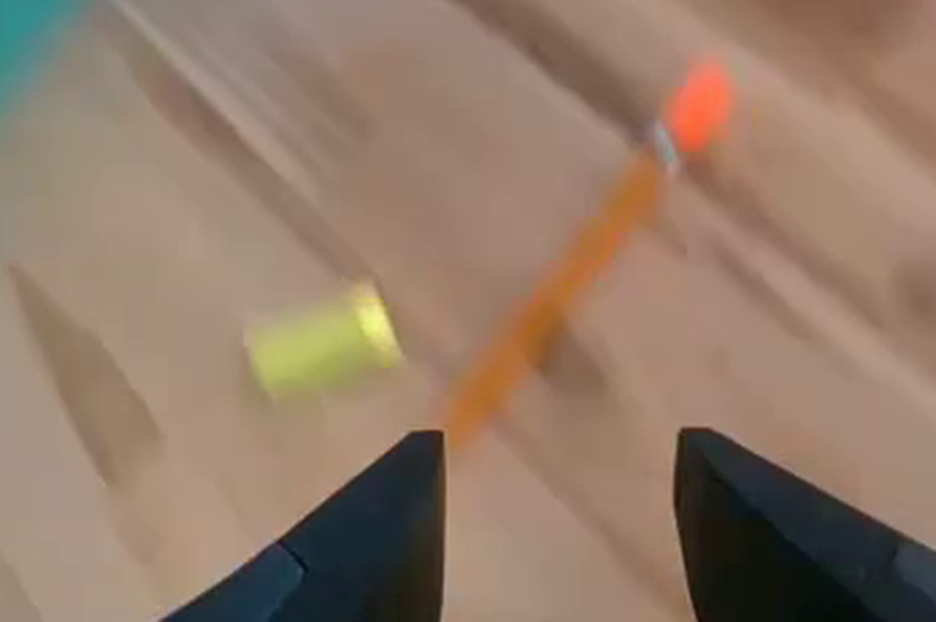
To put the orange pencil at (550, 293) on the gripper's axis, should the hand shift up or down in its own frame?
Down.

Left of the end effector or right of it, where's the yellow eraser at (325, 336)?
Left.

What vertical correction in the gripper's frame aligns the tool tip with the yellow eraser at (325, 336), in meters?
0.052 m down.

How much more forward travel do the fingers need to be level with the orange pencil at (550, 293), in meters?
Approx. 0.158 m.

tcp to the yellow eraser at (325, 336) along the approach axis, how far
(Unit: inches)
Approx. 6.8 in.

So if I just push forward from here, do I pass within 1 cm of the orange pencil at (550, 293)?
No.

